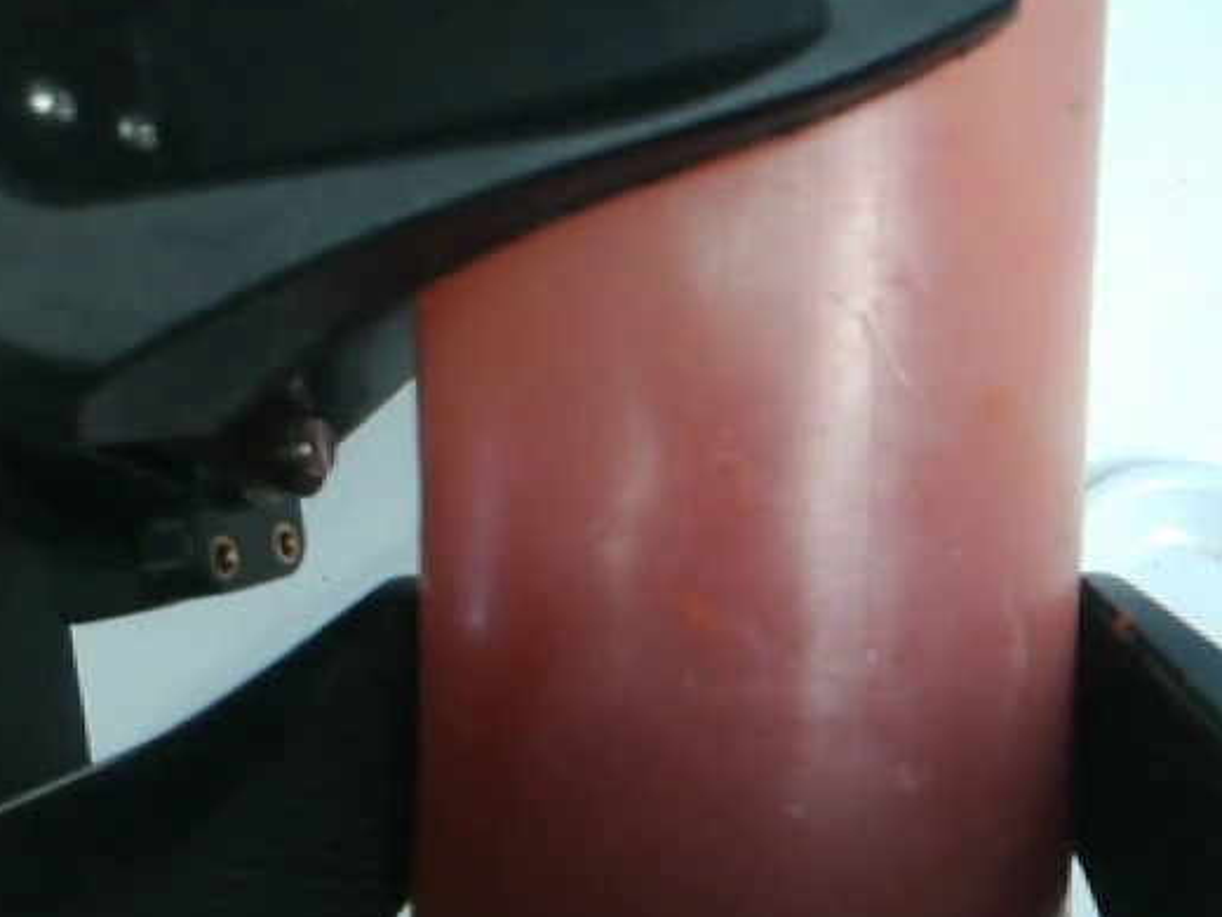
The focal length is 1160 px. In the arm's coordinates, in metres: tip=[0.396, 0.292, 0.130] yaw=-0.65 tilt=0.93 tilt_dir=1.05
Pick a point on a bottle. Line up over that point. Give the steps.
Bottle: at (760, 581)
Spot straight below the gripper: (749, 719)
Error right in the image ≈ 0.005 m
Error up in the image ≈ -0.002 m
Image right, in the arm's axes = (cos(yaw), sin(yaw)) = (cos(-0.65), sin(-0.65)) = (0.796, -0.605)
Image up, in the arm's axes = (-sin(yaw), cos(yaw)) = (0.605, 0.796)
Move = error right × image right + error up × image up = 0.005 × (0.796, -0.605) + (-0.002) × (0.605, 0.796) = (0.003, -0.005) m
Target = tip + move = (0.396, 0.292) + (0.003, -0.005) = (0.399, 0.287) m
Distance to move = √(0.003² + (-0.005)²) = 0.006 m
Lined up before moving (within 0.02 m)? 0.006 < 0.02, so yes
